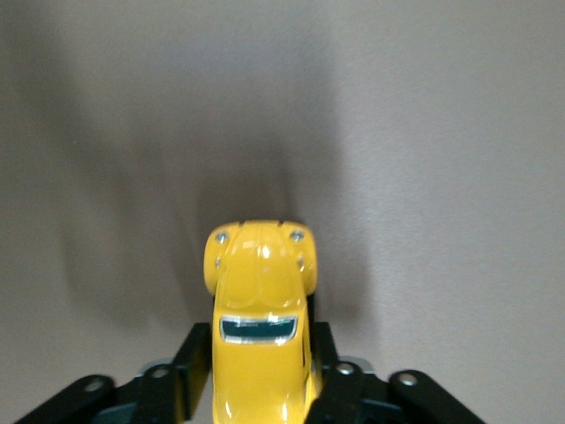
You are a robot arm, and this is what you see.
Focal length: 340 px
What's the range from the camera to pixel (184,277) (mm)? -> 155
How far into the scene is the car located at (259,265), counting from the camera (mm)? -> 122
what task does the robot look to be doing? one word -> Grasping
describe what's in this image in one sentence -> A yellow toy car is held between two black gripper fingers above a plain grey surface.
Distance of pixel (224,203) from the lens (mm)? -> 152
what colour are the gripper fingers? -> Mostly black
